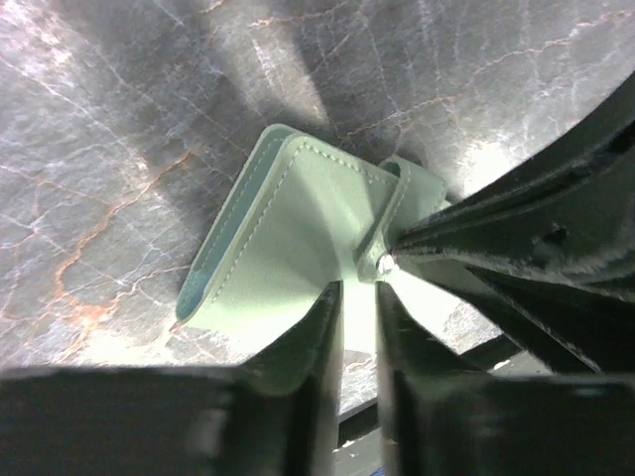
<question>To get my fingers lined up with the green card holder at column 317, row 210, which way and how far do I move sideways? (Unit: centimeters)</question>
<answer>1.2 centimeters to the left</answer>
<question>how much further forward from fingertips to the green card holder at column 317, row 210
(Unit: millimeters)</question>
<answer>roughly 10 millimeters</answer>
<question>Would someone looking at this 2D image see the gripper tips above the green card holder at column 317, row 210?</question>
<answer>no</answer>
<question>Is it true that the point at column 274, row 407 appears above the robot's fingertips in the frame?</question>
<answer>no</answer>
